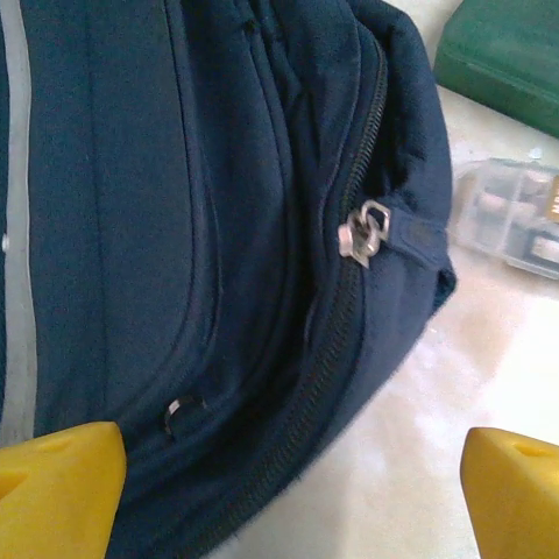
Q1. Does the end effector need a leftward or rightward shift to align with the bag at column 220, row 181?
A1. Left.

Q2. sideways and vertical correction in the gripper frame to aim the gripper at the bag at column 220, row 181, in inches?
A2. Left 0.9in, up 1.5in.

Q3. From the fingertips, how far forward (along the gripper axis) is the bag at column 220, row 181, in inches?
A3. Around 2.9in.

